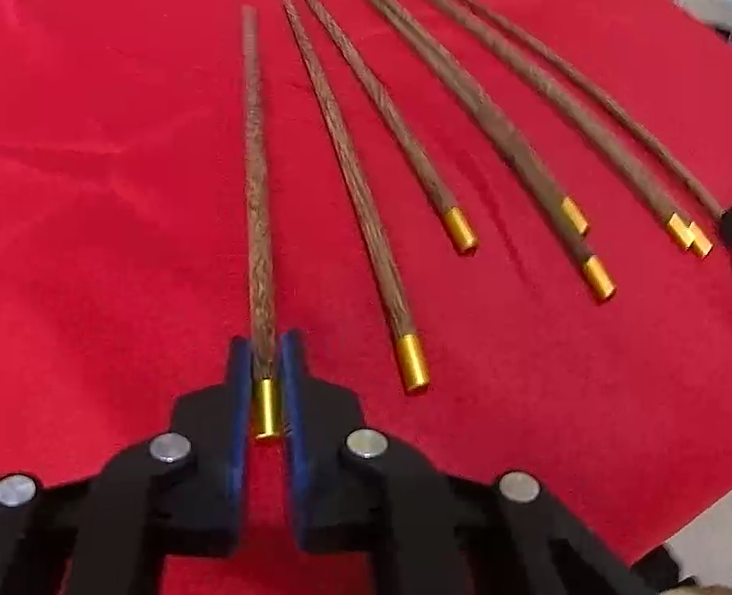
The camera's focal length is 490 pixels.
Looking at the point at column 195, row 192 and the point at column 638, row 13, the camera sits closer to the point at column 195, row 192.
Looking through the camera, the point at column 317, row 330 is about 14.4 cm away.
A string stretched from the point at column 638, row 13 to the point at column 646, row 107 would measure 20.9 cm.
